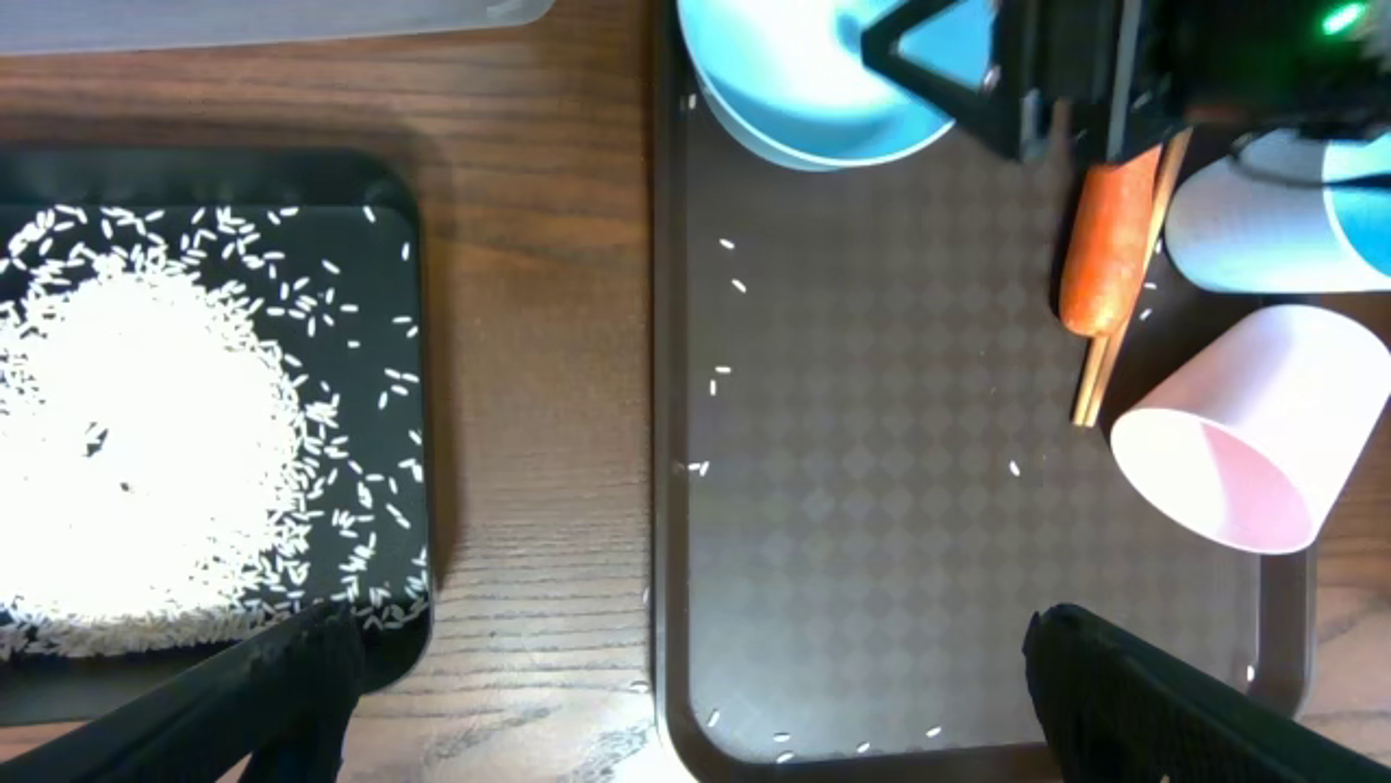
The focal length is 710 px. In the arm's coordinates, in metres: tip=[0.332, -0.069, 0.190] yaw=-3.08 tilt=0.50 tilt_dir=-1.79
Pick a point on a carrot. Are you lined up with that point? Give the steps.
Carrot: at (1103, 270)
Where the gripper would land: (624, 485)
Offset right in the image ≈ 0.193 m
Offset up in the image ≈ 0.089 m
Image right, in the arm's axes = (cos(yaw), sin(yaw)) = (cos(-3.08), sin(-3.08)) = (-0.998, -0.062)
Image up, in the arm's axes = (-sin(yaw), cos(yaw)) = (0.062, -0.998)
Move = offset right × image right + offset up × image up = 0.193 × (-0.998, -0.062) + 0.089 × (0.062, -0.998) = (-0.187, -0.101) m
New position = tip + move = (0.332, -0.069) + (-0.187, -0.101) = (0.145, -0.170) m
Distance to move = √((-0.187)² + (-0.101)²) = 0.213 m
Lined up (within 0.02 m)? 0.213 ≥ 0.02, so no
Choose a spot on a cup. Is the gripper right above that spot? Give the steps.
Cup: at (1213, 420)
Where the gripper would land: (624, 485)
Offset right in the image ≈ 0.211 m
Offset up in the image ≈ 0.028 m
Image right, in the arm's axes = (cos(yaw), sin(yaw)) = (cos(-3.08), sin(-3.08)) = (-0.998, -0.062)
Image up, in the arm's axes = (-sin(yaw), cos(yaw)) = (0.062, -0.998)
Move = offset right × image right + offset up × image up = 0.211 × (-0.998, -0.062) + 0.028 × (0.062, -0.998) = (-0.209, -0.041) m
New position = tip + move = (0.332, -0.069) + (-0.209, -0.041) = (0.123, -0.110) m
Distance to move = √((-0.209)² + (-0.041)²) = 0.213 m
Lined up (within 0.02 m)? 0.213 ≥ 0.02, so no
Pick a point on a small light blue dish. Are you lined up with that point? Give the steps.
Small light blue dish: at (818, 116)
Where the gripper would land: (624, 485)
Offset right in the image ≈ 0.076 m
Offset up in the image ≈ 0.152 m
Image right, in the arm's axes = (cos(yaw), sin(yaw)) = (cos(-3.08), sin(-3.08)) = (-0.998, -0.062)
Image up, in the arm's axes = (-sin(yaw), cos(yaw)) = (0.062, -0.998)
Move = offset right × image right + offset up × image up = 0.076 × (-0.998, -0.062) + 0.152 × (0.062, -0.998) = (-0.066, -0.156) m
New position = tip + move = (0.332, -0.069) + (-0.066, -0.156) = (0.266, -0.225) m
Distance to move = √((-0.066)² + (-0.156)²) = 0.169 m
Lined up (within 0.02 m)? 0.169 ≥ 0.02, so no
